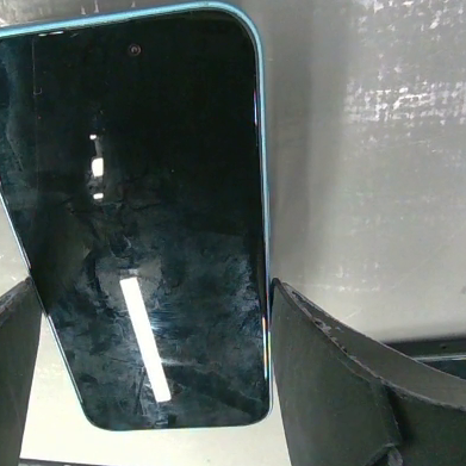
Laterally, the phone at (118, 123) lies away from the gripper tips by 0.9 cm to the left.
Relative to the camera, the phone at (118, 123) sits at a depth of 11.2 cm.
